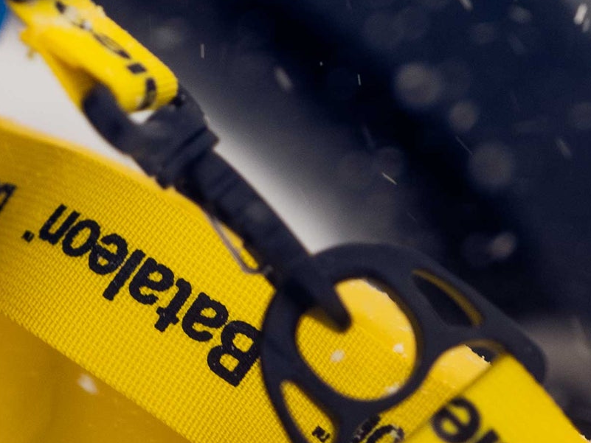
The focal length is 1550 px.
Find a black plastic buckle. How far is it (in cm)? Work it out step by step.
Position in the image: (434, 337)
Edge pixels: (291, 440), (455, 278)
Apparent size = √((455 − 291)² + (440 − 278)²) = 231 px
Actual size ≈ 4.3 cm
Depth = focal length × actual size / apparent size = 1550 × 4.3 / 231 = 28.9 cm
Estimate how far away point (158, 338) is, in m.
0.340
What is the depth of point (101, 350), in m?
0.343
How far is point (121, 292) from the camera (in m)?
0.347
